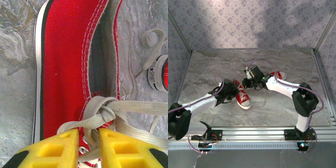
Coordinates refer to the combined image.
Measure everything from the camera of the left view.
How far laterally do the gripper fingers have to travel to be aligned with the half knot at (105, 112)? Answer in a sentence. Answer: The left/right displacement of the half knot at (105, 112) relative to the tool tip is 1.1 cm to the right.
